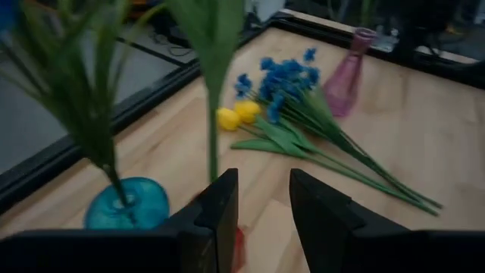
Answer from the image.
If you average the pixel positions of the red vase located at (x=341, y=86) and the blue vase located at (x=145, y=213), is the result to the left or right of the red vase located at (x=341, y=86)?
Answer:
Left
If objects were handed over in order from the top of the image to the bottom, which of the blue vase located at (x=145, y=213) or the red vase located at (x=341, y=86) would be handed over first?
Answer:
The red vase
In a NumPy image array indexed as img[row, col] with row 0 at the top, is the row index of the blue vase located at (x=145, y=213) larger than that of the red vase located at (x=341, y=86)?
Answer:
Yes
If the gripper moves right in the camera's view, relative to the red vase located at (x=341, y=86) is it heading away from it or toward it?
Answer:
Toward it
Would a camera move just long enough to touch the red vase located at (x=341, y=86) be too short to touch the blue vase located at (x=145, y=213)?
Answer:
No
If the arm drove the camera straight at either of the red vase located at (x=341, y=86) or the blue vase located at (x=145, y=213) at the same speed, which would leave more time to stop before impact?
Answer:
The red vase
